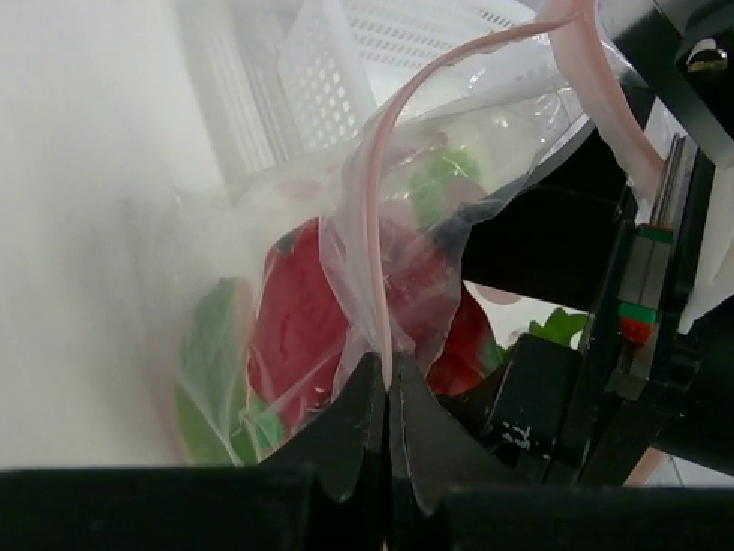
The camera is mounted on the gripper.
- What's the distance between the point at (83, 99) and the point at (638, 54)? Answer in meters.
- Roughly 0.332 meters
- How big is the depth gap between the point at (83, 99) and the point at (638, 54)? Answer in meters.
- Roughly 0.249 meters
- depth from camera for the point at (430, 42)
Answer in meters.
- Roughly 0.561 meters
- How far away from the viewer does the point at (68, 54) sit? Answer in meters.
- Roughly 0.348 meters
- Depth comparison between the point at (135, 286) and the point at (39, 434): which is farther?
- The point at (135, 286)
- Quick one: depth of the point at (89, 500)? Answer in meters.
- Roughly 0.034 meters
